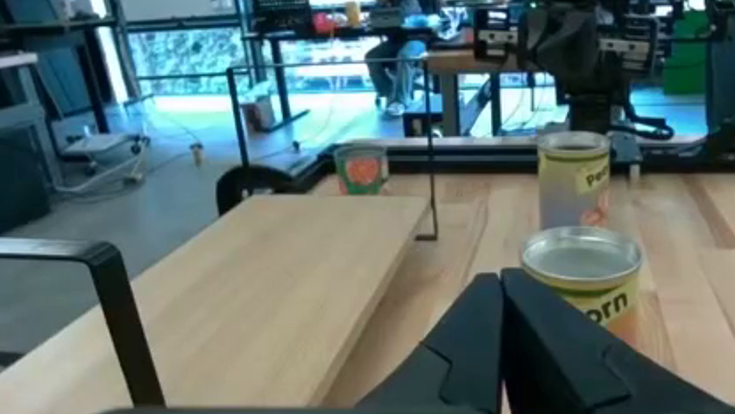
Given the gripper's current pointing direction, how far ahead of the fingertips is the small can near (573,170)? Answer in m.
0.390
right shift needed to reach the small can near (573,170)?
yes
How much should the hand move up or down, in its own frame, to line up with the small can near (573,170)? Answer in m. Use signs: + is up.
-0.099
